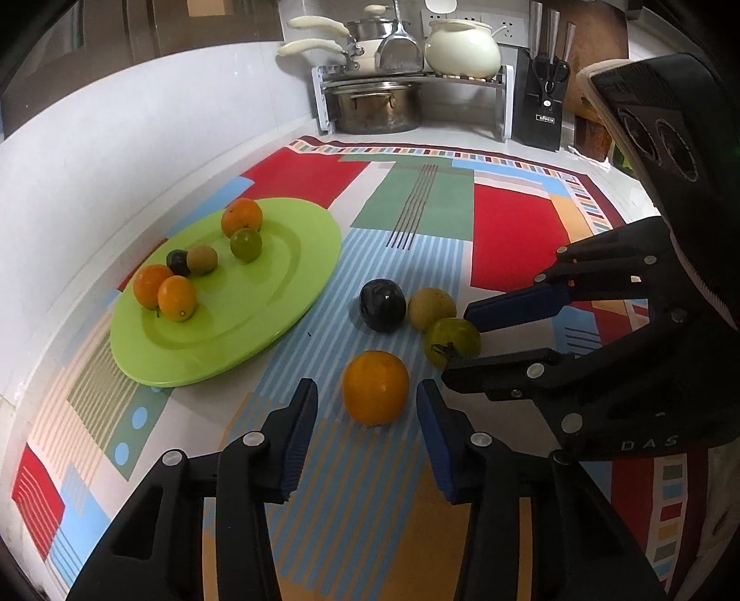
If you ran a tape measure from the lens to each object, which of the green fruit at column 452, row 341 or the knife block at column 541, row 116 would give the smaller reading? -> The green fruit
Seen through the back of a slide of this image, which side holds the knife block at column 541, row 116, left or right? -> Left
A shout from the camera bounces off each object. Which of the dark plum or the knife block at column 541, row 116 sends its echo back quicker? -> The dark plum
